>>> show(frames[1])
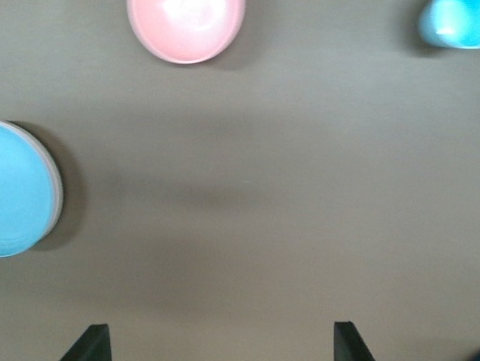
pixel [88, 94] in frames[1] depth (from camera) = 55.2cm
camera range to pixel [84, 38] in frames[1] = 53.6cm
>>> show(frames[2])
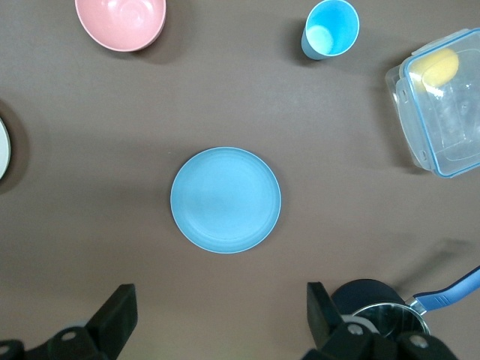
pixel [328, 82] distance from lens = 50.7cm
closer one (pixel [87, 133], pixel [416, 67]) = pixel [416, 67]
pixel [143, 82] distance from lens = 50.6cm
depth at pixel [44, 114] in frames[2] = 51.6cm
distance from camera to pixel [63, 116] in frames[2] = 51.7cm
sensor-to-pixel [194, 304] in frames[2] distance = 58.9cm
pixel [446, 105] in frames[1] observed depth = 48.3cm
